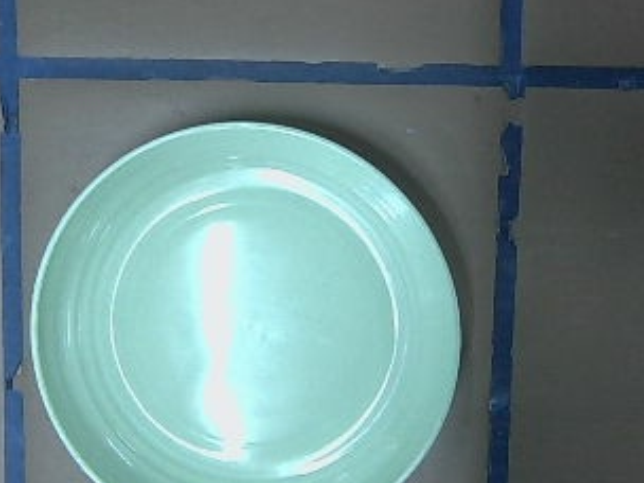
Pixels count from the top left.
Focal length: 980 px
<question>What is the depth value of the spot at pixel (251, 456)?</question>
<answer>499 mm.</answer>
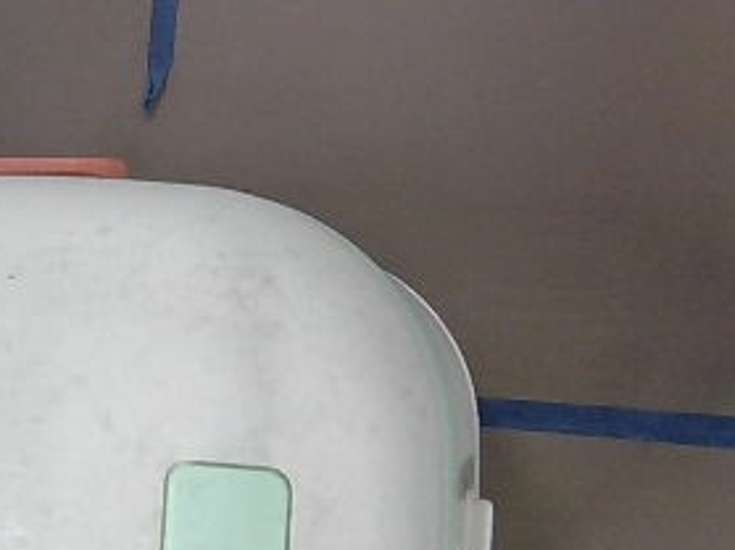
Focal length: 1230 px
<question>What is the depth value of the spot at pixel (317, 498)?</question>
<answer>240 mm.</answer>
